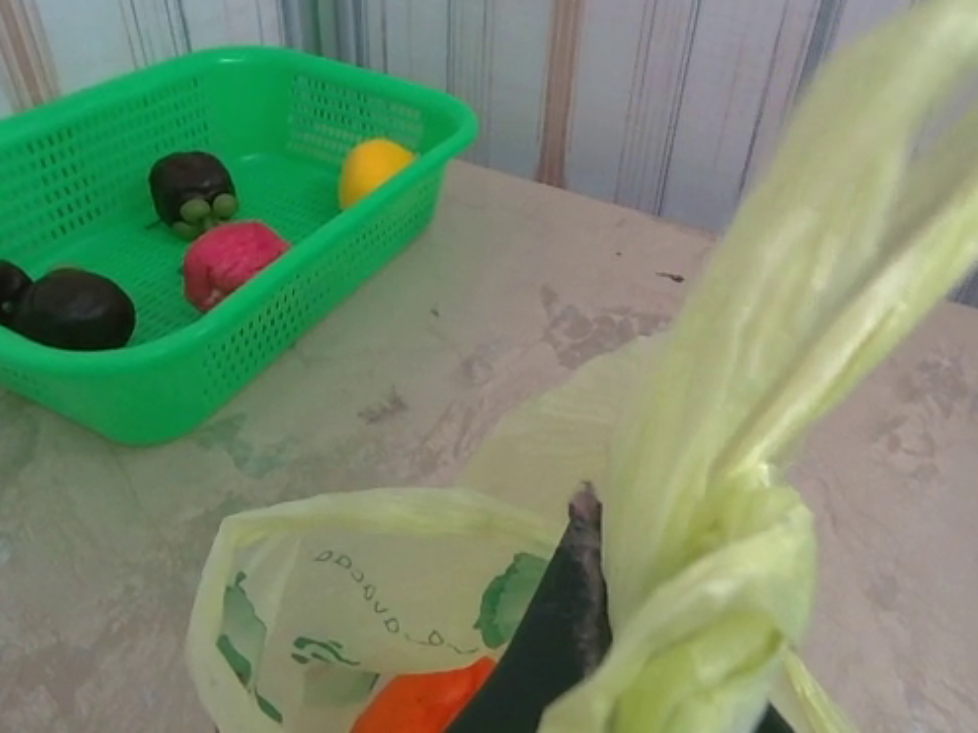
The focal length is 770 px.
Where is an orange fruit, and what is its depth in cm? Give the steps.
Position in the image: (380, 159)
Edges: (337, 189), (397, 144)
Size in pixels = √((397 - 337)² + (189 - 144)²) = 75 px
Physical size ≈ 6.0 cm
Depth = focal length × physical size / size in pixels = 770 × 6.0 / 75 = 61.6 cm
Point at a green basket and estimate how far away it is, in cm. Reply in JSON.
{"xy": [64, 190], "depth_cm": 54.8}
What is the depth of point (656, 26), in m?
0.688
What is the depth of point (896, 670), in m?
0.382
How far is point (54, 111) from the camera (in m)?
0.537
